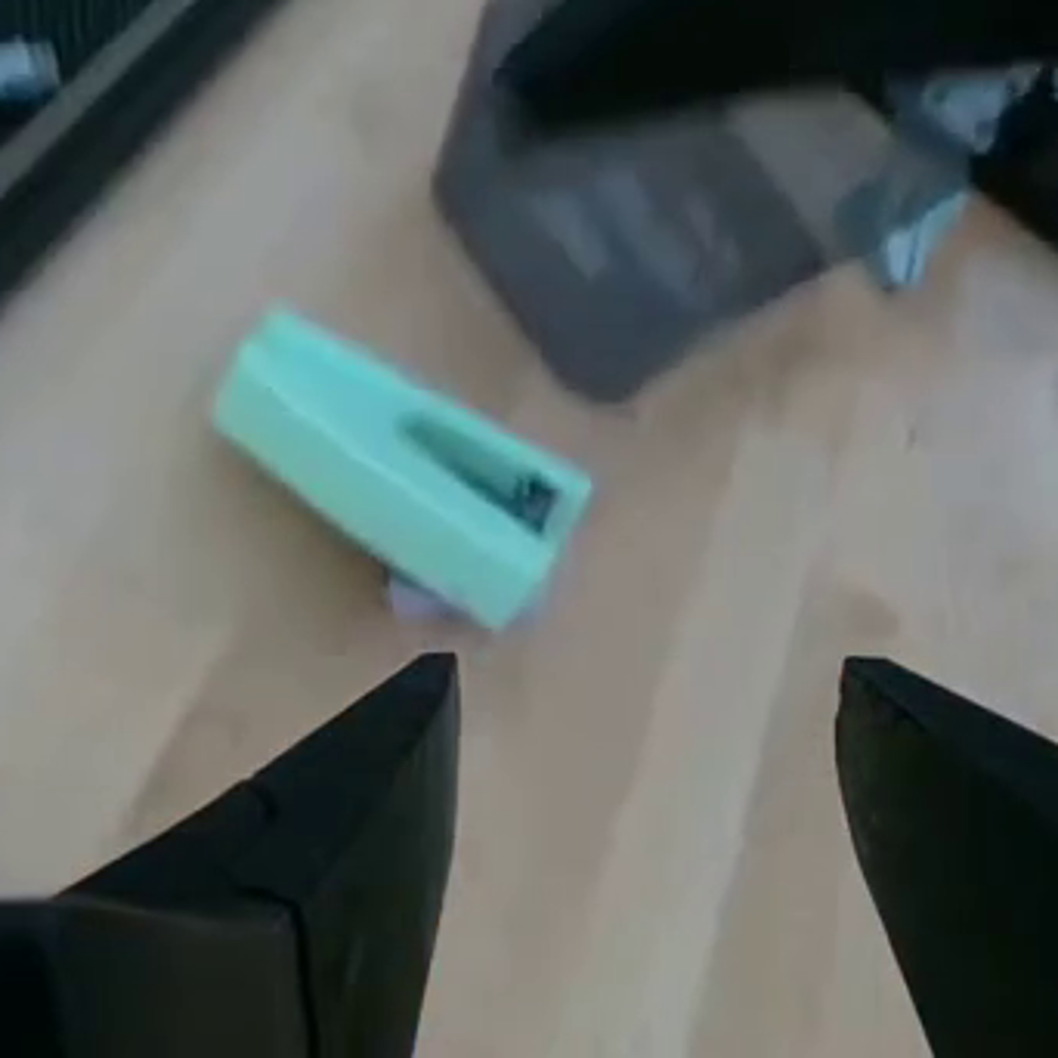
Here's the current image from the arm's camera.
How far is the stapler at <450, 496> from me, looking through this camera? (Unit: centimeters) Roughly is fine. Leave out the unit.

30

